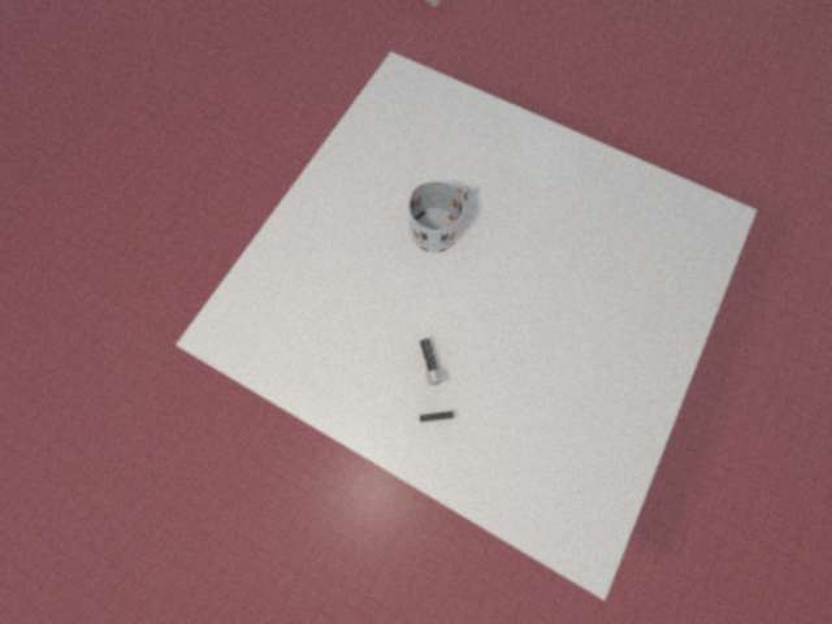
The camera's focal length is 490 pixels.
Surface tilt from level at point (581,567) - 0°
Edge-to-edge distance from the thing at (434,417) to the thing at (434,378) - 1.7 inches
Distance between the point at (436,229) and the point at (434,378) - 11.1 inches
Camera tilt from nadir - 18°
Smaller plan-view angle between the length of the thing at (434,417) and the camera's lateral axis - 6°
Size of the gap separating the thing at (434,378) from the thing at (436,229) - 6.5 inches
